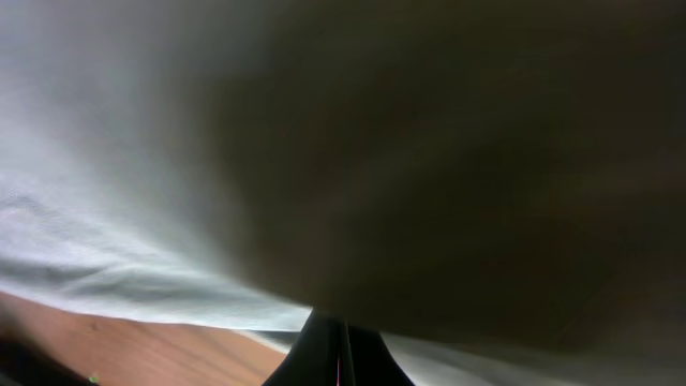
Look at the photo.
Q1. If I'm looking through this camera, how far away is pixel column 164, row 314 in cm? Return JSON.
A1. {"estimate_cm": 15.8}

Q2. Range to pixel column 145, row 277 in cm? Return JSON.
A2. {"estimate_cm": 15.1}

Q3. How far away from the viewer does pixel column 69, row 362 sit in cm? Return JSON.
A3. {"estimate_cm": 28.1}

Q4. Find the distance between pixel column 65, row 317 and the camera. Measure in cm. Return JSON.
A4. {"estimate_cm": 22.4}

Q5. Which one is farther, camera-wise: pixel column 262, row 307 or pixel column 338, row 344? Return JSON.
A5. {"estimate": "pixel column 262, row 307"}

Q6. the camera and pixel column 95, row 250 more than 8 cm apart? Return JSON.
A6. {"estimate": true}

Q7. Please compute the straight-line distance between pixel column 262, row 307 and pixel column 145, row 277. Measure in cm. Return JSON.
A7. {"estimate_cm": 6.3}

